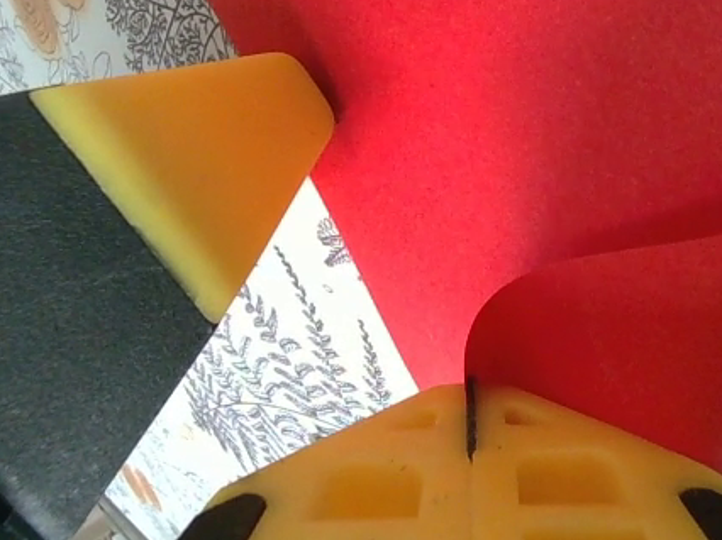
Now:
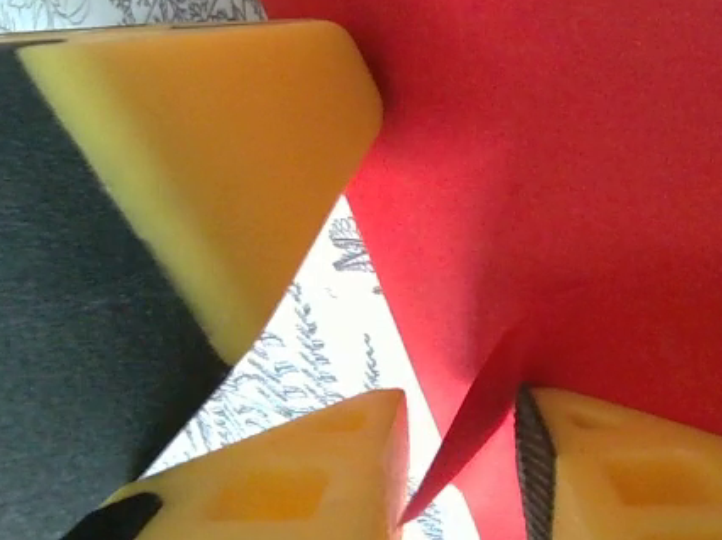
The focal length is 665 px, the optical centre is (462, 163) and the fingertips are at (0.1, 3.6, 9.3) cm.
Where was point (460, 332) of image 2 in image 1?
[434, 317]
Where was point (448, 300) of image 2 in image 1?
[419, 287]
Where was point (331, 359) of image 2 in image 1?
[336, 351]
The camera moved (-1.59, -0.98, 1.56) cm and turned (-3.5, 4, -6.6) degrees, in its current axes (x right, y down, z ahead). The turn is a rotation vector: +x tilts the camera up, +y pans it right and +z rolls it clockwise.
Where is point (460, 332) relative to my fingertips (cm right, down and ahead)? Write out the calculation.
Same point in image 1: (434, 317)
Lens distortion: small
Without the rotation = (434, 317) rotated by (3.5, -4, 6.6) degrees = (373, 269)
Parallax in x = 373 − 460 = -87 px
Pixels from centre = 373 − 462 = -89 px
Depth = (focal length × move right − pixels from centre × move ahead) ÷ parallax = (665 × (-1.59) − (-89) × 1.56) ÷ (-87) = (-1057.35 − (-138.84)) ÷ (-87) = -918.51 ÷ (-87) = 10.6 cm
Right of the camera = (x − centre x) × depth ÷ focal length = (460 − 462) × 10.6 ÷ 665 = 0.0 cm
Down from the camera = (y − centre y) × depth ÷ focal length = (332 − 163) × 10.6 ÷ 665 = 2.7 cm
Offset = (right, down, depth) − fingertips = (0.0, 2.7, 10.6) − (0.1, 3.6, 9.3) = (-0.1, -0.9, 1.3) cm
Is that point where the fingertips would close? no
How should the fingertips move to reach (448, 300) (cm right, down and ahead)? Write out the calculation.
Same point in image 1: (419, 287)
Lens distortion: small
Without the rotation = (419, 287) rotated by (3.5, -4, 6.6) degrees = (361, 238)
Parallax in x = 361 − 448 = -87 px
Pixels from centre = 361 − 462 = -101 px
Depth = (focal length × move right − pixels from centre × move ahead) ÷ parallax = (665 × (-1.59) − (-101) × 1.56) ÷ (-87) = (-1057.35 − (-157.56)) ÷ (-87) = -899.79 ÷ (-87) = 10.3 cm
Right of the camera = (x − centre x) × depth ÷ focal length = (448 − 462) × 10.3 ÷ 665 = -0.2 cm
Down from the camera = (y − centre y) × depth ÷ focal length = (300 − 163) × 10.3 ÷ 665 = 2.1 cm
Offset = (right, down, depth) − fingertips = (-0.2, 2.1, 10.3) − (0.1, 3.6, 9.3) = (-0.3, -1.5, 1.0) cm
Is that point where the fingertips would close? no
